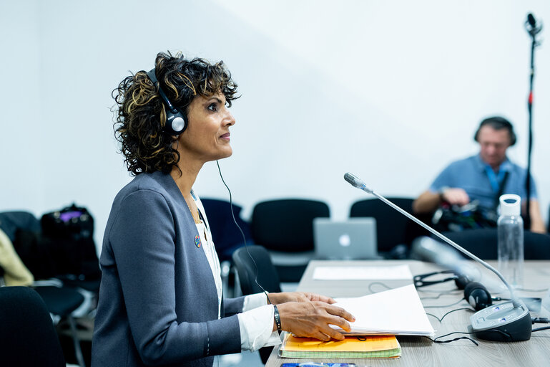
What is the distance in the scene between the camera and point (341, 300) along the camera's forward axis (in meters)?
1.38

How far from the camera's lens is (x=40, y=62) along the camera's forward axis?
4309 millimetres

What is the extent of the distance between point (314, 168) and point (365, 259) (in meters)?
1.72

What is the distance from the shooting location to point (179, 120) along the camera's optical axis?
1.22 metres

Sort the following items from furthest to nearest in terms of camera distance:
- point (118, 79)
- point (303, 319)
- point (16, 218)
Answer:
point (118, 79), point (16, 218), point (303, 319)

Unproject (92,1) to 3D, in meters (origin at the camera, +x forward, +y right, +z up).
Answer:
(4.23, -1.51, 1.51)

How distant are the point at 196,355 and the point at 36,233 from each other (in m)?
2.78

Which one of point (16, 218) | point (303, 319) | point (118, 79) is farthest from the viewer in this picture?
point (118, 79)

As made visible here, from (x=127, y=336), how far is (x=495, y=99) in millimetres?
3572

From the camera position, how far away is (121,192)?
114cm

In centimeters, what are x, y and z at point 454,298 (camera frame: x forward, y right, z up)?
(156, 55, -35)

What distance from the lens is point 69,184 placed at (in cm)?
431

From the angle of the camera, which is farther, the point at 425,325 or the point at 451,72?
the point at 451,72

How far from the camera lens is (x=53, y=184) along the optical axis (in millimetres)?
4336

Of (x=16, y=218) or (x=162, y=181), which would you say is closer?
(x=162, y=181)

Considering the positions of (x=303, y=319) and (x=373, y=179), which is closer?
(x=303, y=319)

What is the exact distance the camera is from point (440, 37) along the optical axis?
3945 millimetres

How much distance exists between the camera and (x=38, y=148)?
429cm

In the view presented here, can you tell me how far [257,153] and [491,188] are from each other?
178 cm

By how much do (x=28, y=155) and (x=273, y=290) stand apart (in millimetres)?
3094

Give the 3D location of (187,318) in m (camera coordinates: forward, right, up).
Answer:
(1.15, -0.20, -0.30)

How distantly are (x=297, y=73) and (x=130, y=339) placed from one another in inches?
129

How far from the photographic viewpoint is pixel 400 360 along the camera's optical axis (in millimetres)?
1062
